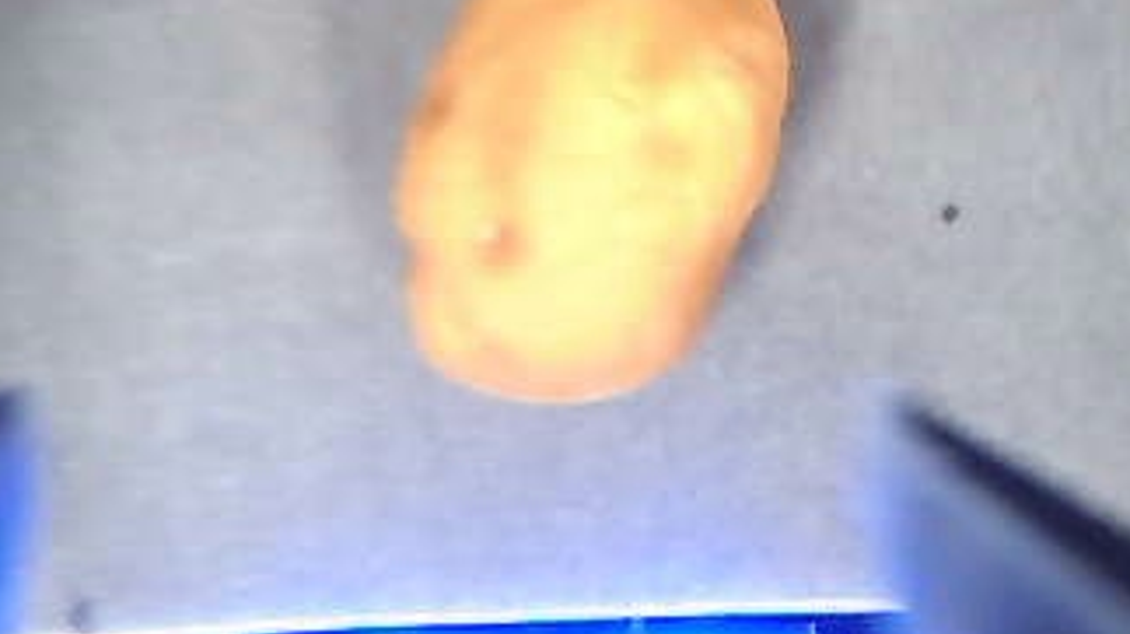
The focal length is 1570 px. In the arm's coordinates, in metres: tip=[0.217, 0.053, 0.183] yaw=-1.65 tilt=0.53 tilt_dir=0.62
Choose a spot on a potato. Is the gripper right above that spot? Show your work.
Potato: at (592, 138)
Going straight down, the gripper lands at: (793, 287)
Gap right in the image ≈ -0.023 m
Gap up in the image ≈ 0.027 m
Image right, in the arm's axes = (cos(yaw), sin(yaw)) = (cos(-1.65), sin(-1.65)) = (-0.079, -0.997)
Image up, in the arm's axes = (-sin(yaw), cos(yaw)) = (0.997, -0.079)
Move = gap right × image right + gap up × image up = -0.023 × (-0.079, -0.997) + 0.027 × (0.997, -0.079) = (0.029, 0.021) m
Target = tip + move = (0.217, 0.053) + (0.029, 0.021) = (0.246, 0.074) m
Distance to move = √(0.029² + 0.021²) = 0.036 m
Lined up (within 0.02 m)? 0.036 ≥ 0.02, so no
